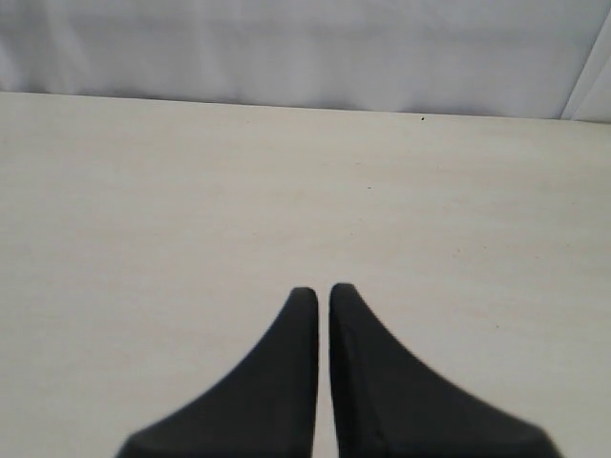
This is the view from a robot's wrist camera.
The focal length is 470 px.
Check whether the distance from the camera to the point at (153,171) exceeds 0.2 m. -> Yes
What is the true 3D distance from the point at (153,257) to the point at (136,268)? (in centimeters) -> 2 cm
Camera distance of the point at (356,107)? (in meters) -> 0.70 m
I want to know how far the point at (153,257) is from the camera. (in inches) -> 16 in
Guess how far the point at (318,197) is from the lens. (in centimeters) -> 50 cm
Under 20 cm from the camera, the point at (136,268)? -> No
